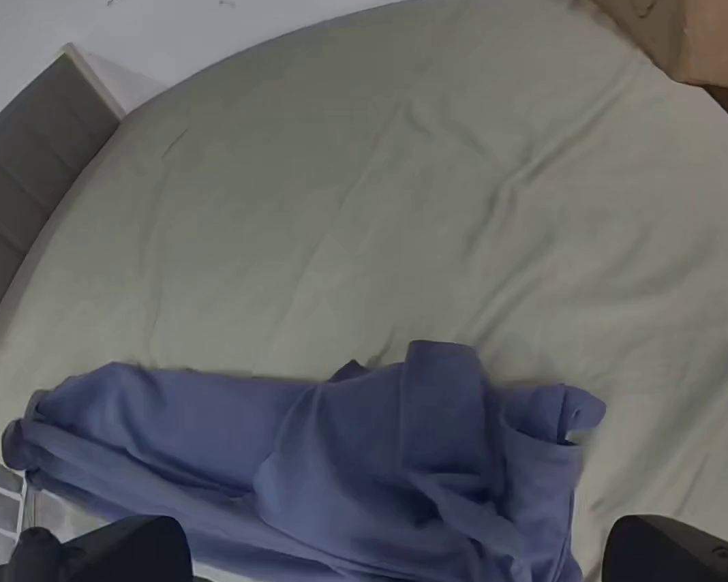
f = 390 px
Determine whether pixel (x=162, y=450) is located at a distance greater than 20 cm from the camera.
Answer:
yes
Pixel (x=162, y=450) from pixel (x=85, y=234), distance?
Answer:
58.3 cm
Depth of pixel (x=358, y=304) from the viewer?
Answer:
31.8 cm
whats closer to the camera pixel (x=117, y=67) or pixel (x=337, y=58)
Answer:
pixel (x=337, y=58)
what is distance of pixel (x=85, y=234) to the camera
Answer:
64.8 cm
Can you estimate how far pixel (x=152, y=488) is from pixel (x=637, y=207)?
Answer:
48.4 cm
Distance of pixel (x=152, y=488) from the lens?
Answer:
26.3 cm
From pixel (x=117, y=67), how far is pixel (x=337, y=58)?
Answer:
94.8 cm
